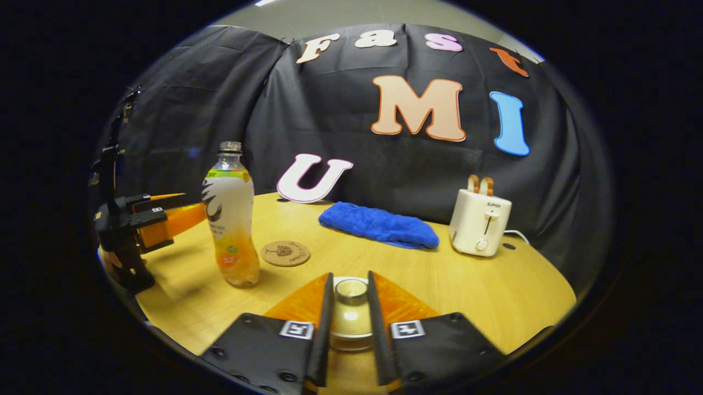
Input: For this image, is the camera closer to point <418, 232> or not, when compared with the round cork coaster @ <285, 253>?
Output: No
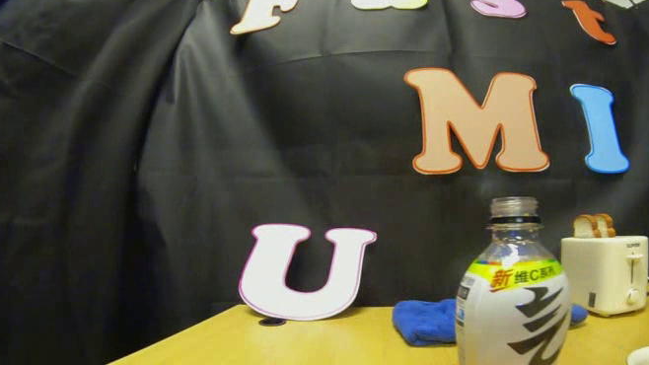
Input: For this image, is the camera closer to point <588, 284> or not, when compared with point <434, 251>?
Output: Yes
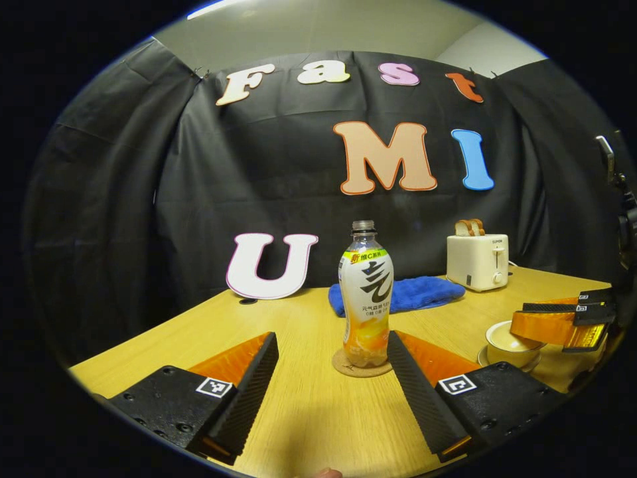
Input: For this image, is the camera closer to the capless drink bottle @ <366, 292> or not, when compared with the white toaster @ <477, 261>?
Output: Yes
